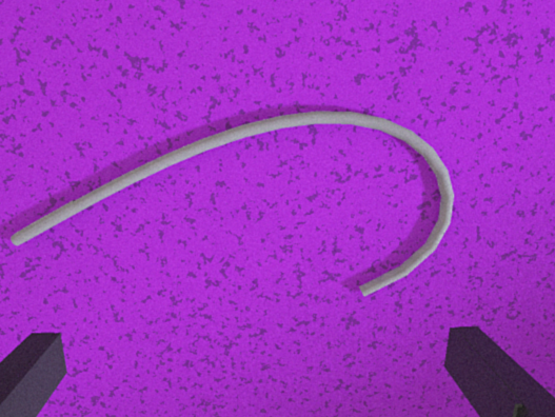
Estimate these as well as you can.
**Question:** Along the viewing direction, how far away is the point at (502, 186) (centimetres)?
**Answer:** 23.0

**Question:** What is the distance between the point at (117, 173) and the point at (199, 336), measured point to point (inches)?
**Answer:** 4.3

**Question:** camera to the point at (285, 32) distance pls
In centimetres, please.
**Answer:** 20.4

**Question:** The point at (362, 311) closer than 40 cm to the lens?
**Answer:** yes

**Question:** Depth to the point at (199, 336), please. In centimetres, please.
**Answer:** 24.4

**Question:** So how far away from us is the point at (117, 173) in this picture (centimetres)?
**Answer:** 21.7

